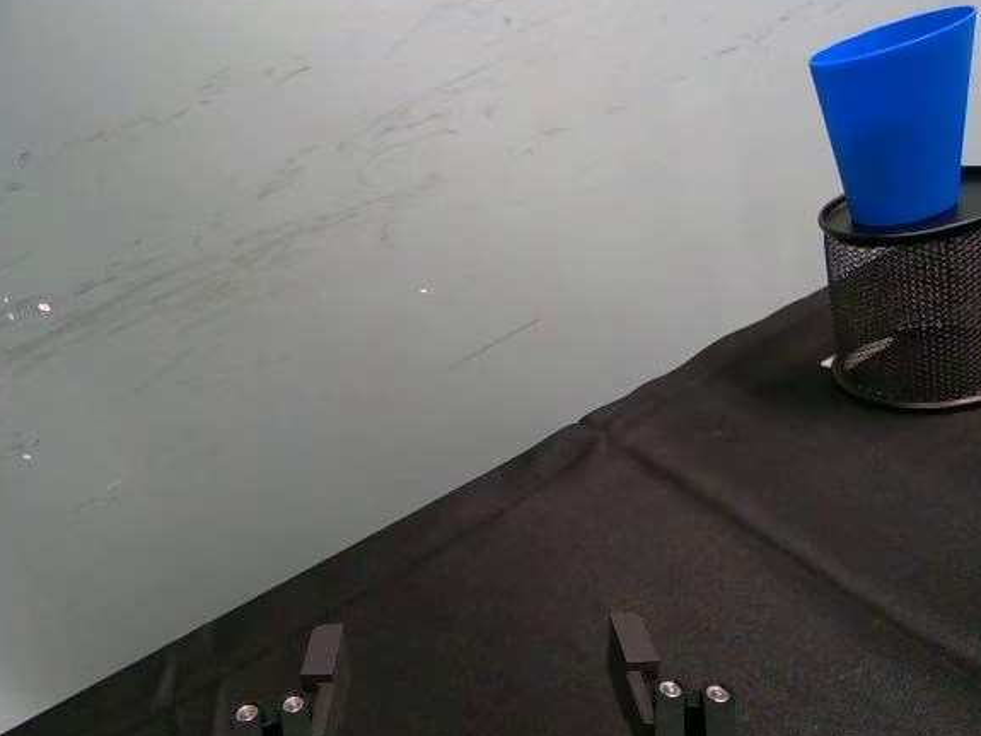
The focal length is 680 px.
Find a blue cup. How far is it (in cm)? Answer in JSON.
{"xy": [889, 81], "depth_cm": 28.5}
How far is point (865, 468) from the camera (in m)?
0.319
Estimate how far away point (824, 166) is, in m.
0.834
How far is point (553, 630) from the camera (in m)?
0.302
